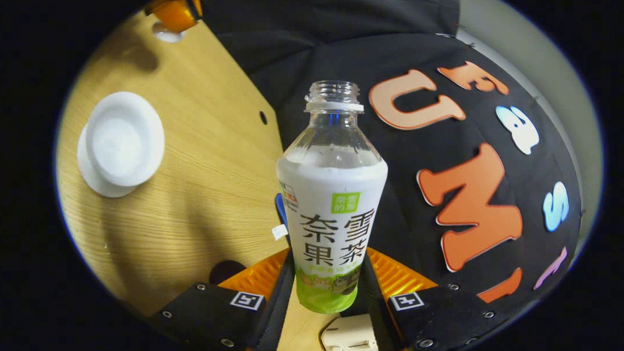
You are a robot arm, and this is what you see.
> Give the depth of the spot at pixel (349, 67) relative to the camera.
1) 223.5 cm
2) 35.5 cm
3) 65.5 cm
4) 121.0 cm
3
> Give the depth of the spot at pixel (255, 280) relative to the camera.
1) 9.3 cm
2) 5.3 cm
1
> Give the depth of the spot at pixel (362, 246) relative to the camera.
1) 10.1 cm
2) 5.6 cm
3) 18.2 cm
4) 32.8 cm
1
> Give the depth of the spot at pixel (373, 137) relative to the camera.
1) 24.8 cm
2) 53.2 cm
2
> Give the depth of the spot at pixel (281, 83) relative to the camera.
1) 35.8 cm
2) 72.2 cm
2
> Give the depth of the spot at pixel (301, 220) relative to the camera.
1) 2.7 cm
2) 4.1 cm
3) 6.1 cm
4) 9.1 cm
4
